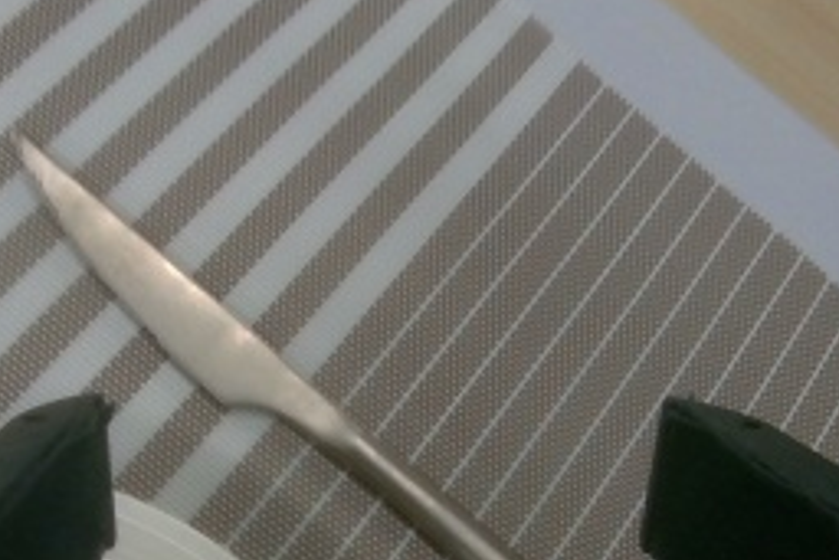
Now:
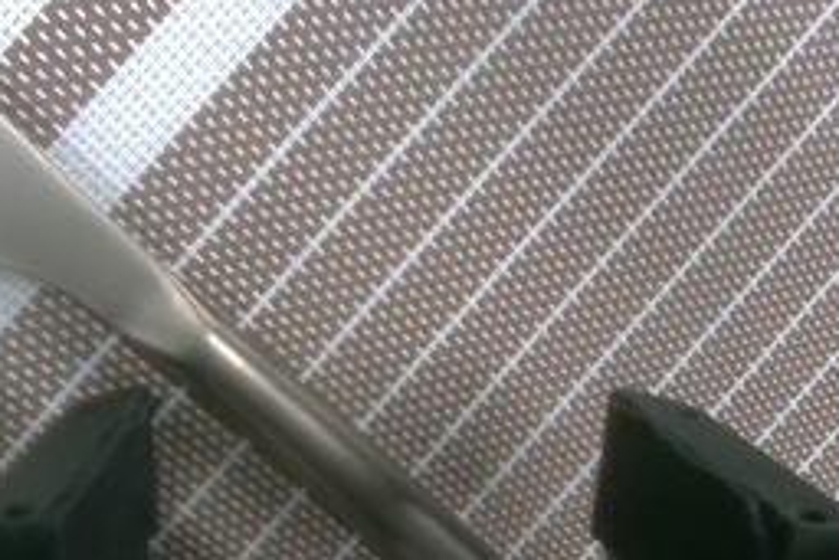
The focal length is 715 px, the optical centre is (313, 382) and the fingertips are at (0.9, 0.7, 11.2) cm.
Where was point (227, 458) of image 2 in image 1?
[369, 511]
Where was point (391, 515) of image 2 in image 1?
[468, 545]
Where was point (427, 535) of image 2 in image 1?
[491, 558]
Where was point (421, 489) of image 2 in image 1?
[482, 529]
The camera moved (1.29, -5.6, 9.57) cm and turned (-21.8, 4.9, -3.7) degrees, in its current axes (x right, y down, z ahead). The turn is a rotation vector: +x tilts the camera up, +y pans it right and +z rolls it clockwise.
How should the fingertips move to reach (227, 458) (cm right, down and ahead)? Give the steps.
Match in image 1: (369, 511)
Lens distortion: small
With the camera's turn undone = (369, 511) rotated by (21.8, -4.9, 3.7) degrees = (308, 237)
Shift in y = 237 - 458 = -221 px
Pixels from centre = 237 - 382 = -145 px
Depth = (focal length * move down - pixels from centre * move ahead) / shift = (715 * (-5.6) - (-145) * 9.57) / (-221) = (-4004 - (-1387.65)) / (-221) = -2616.35 / (-221) = 11.8 cm
Right of the camera = (x - centre x) * depth / focal length = (227 - 313) * 11.8 / 715 = -1.4 cm
Down from the camera = (y - centre y) * depth / focal length = (458 - 382) * 11.8 / 715 = 1.3 cm
Offset = (right, down, depth) - fingertips = (-1.4, 1.3, 11.8) - (0.9, 0.7, 11.2) = (-2.3, 0.6, 0.6) cm
If I closed now, would that point be between the fingertips? maybe
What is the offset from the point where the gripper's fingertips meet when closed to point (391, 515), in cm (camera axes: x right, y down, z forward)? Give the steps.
Match in image 1: (468, 545)
Lens distortion: small
With the camera's turn undone = (468, 545) rotated by (21.8, -4.9, 3.7) degrees = (401, 276)
Shift in y = 276 - 515 = -239 px
Pixels from centre = 276 - 382 = -106 px
Depth = (focal length * move down - pixels from centre * move ahead) / shift = (715 * (-5.6) - (-106) * 9.57) / (-239) = (-4004 - (-1014.42)) / (-239) = -2989.58 / (-239) = 12.5 cm
Right of the camera = (x - centre x) * depth / focal length = (391 - 313) * 12.5 / 715 = 1.4 cm
Down from the camera = (y - centre y) * depth / focal length = (515 - 382) * 12.5 / 715 = 2.3 cm
Offset = (right, down, depth) - fingertips = (1.4, 2.3, 12.5) - (0.9, 0.7, 11.2) = (0.5, 1.6, 1.3) cm
If I closed now, would that point be between the fingertips? no
